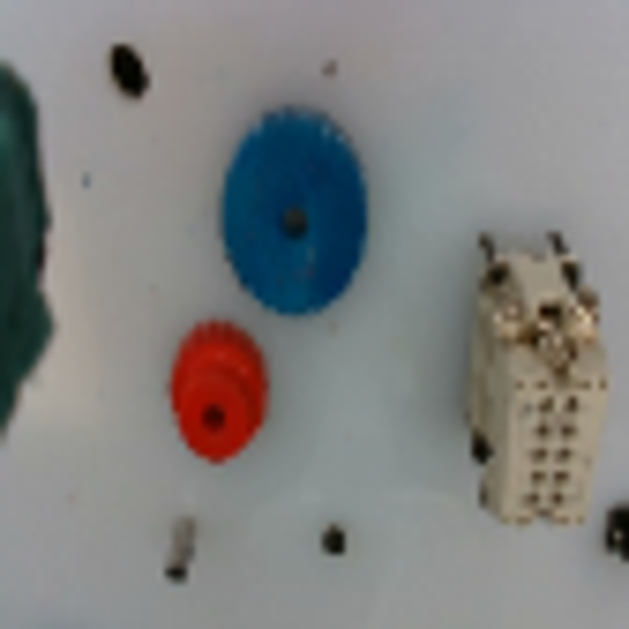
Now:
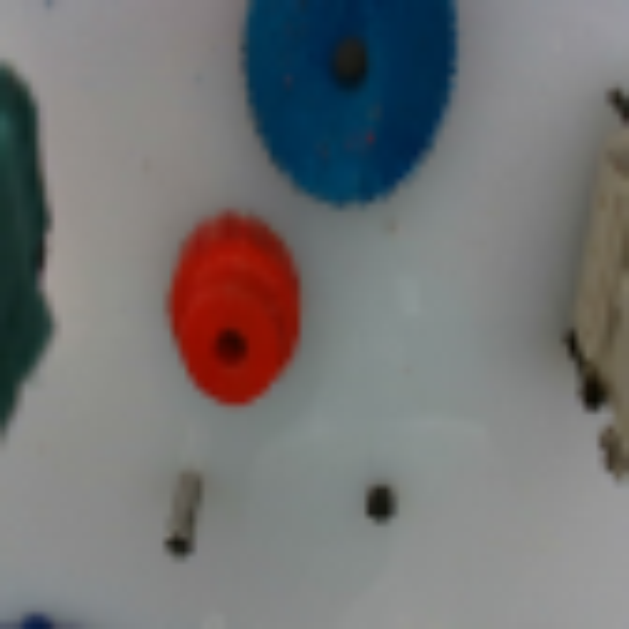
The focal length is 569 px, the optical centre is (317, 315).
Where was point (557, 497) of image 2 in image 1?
out of view
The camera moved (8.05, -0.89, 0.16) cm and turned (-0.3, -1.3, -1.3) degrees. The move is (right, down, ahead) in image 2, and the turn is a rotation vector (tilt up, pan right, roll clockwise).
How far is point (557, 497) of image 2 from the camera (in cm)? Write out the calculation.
In image 1: out of view, so can't triangulate
Estimated depth ~ 28.3 cm
